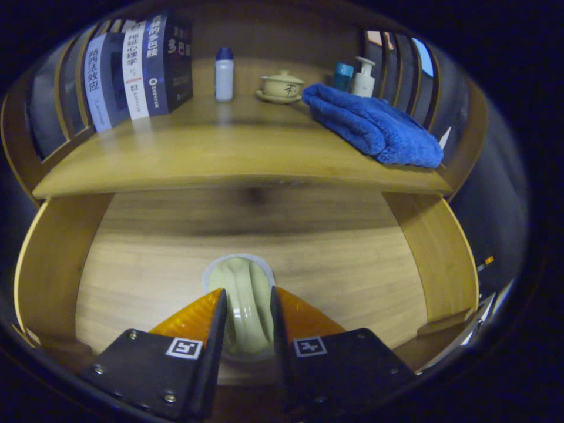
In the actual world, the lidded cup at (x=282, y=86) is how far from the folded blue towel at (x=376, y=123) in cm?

20.3 cm.

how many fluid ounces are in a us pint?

16 fluid ounces

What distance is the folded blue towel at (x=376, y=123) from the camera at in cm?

15.8 cm.

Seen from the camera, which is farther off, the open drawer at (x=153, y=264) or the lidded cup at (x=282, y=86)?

The lidded cup.

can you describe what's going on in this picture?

a gripper with orange and black fingers is reaching into an open wooden drawer, around a pale green rounded object. on the wooden surface behind it are some books, a few bottles, a lidded cup and a blue towel. the view is a round fisheye one with dark edges.

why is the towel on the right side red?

it isn't red, the towel there is bright blue.

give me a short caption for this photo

a gripper reaches for a pale green object in an open wooden drawer.

